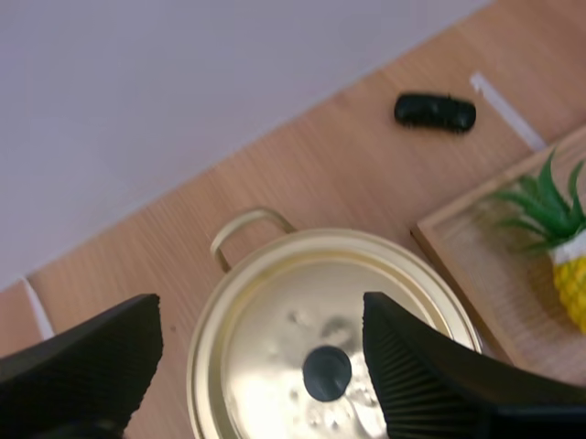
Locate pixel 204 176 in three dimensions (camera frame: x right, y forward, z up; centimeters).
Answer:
(-9.0, 33.7, 4.0)

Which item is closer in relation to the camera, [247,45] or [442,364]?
[442,364]

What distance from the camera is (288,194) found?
12.56 inches

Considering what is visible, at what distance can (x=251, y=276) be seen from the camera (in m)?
0.229

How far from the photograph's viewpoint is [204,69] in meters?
0.257

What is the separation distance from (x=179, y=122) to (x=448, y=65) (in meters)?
0.248

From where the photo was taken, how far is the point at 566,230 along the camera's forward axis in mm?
225

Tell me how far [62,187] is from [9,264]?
0.104 metres

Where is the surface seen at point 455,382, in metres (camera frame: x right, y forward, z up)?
(0.027, 0.060, -0.028)

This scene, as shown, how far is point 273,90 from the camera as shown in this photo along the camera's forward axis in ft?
0.975

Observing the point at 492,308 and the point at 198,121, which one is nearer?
the point at 492,308

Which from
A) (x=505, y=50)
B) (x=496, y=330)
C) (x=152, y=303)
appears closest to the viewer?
(x=152, y=303)

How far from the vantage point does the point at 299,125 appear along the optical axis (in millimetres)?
336

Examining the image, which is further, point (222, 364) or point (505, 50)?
point (505, 50)

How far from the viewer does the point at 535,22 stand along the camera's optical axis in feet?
1.075

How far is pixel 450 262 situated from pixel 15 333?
384 mm

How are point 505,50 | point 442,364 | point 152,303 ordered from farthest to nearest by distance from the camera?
point 505,50, point 152,303, point 442,364

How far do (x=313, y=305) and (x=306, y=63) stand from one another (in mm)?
193

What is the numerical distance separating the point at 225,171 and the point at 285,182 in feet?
0.193

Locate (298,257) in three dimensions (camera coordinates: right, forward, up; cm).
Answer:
(0.0, 23.0, -2.5)

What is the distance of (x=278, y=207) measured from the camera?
0.317m

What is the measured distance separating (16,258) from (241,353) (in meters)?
0.238

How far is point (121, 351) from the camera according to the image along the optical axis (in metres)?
0.091
